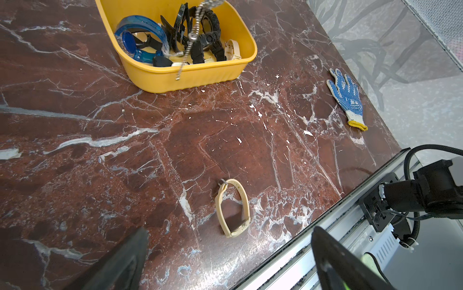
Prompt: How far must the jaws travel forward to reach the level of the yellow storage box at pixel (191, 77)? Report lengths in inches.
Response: 8.6 inches

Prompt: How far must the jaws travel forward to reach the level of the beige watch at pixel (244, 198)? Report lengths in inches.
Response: 5.1 inches

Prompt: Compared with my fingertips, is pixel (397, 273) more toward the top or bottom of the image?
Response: bottom

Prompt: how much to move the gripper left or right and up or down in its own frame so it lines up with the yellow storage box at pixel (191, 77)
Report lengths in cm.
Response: left by 6.4 centimetres; up by 5.9 centimetres

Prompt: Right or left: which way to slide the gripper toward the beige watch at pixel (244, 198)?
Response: right

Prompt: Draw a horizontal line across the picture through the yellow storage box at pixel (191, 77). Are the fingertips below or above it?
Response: below

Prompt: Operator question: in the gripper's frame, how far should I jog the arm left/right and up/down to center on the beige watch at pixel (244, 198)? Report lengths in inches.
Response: right by 0.9 inches; down by 3.9 inches

